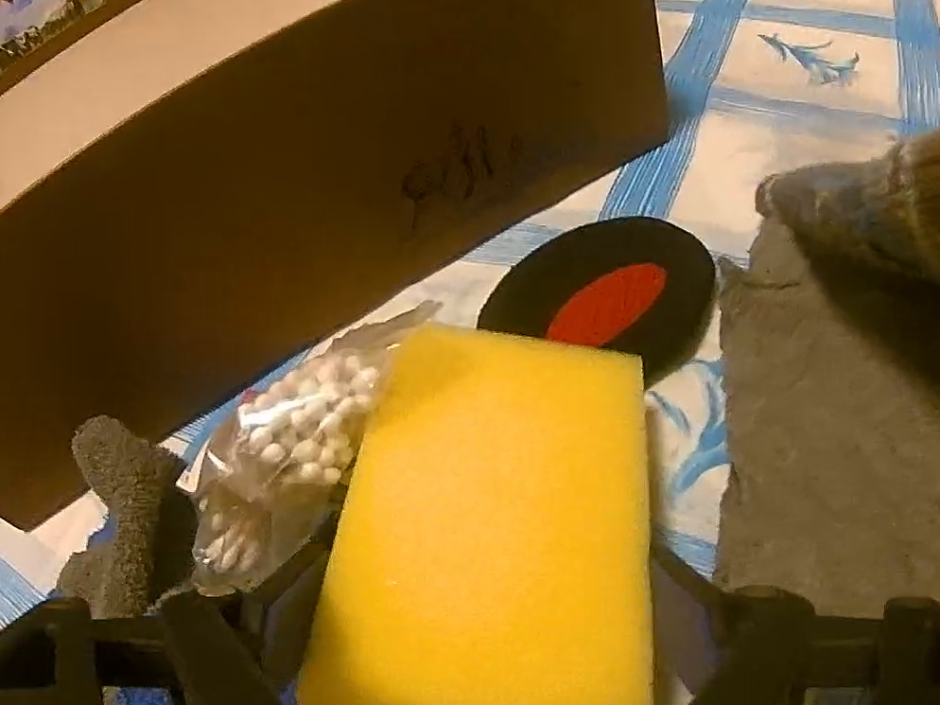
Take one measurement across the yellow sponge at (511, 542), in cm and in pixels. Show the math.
Real size ~ 6.5 cm
Edges: (338, 528), (650, 554)
Size in pixels = sqrt((650 - 338)**2 + (554 - 528)**2) = 313 px
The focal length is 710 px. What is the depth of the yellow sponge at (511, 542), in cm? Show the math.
Depth = focal length * real size / size in pixels = 710 * 6.5 / 313 = 14.7 cm
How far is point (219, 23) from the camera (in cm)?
37.6
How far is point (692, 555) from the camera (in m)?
0.19
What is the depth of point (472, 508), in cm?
14.8
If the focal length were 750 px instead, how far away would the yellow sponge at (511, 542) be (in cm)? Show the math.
Depth = focal length * real size / size in pixels = 750 * 6.5 / 313 = 15.6 cm
